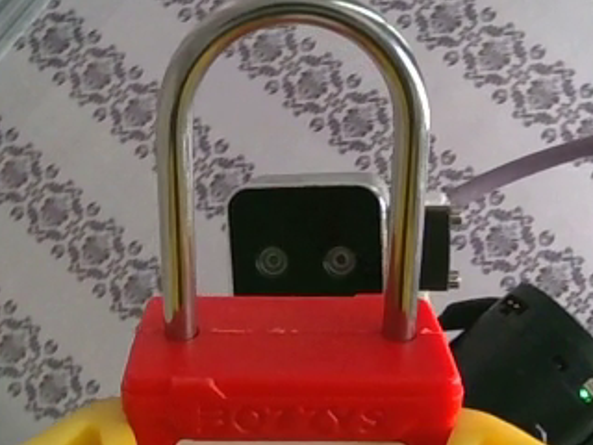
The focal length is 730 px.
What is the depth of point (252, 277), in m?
0.200
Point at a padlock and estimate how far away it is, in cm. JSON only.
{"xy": [291, 418], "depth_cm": 8.2}
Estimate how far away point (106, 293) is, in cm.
73.9
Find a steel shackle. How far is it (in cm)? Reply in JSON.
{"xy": [328, 10], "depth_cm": 8.1}
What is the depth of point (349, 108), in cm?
72.6
